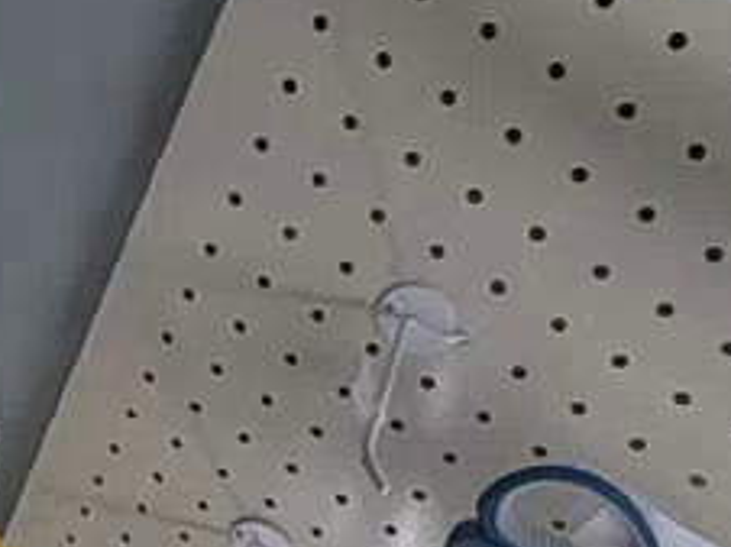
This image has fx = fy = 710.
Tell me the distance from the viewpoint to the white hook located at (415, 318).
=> 11.9 inches.
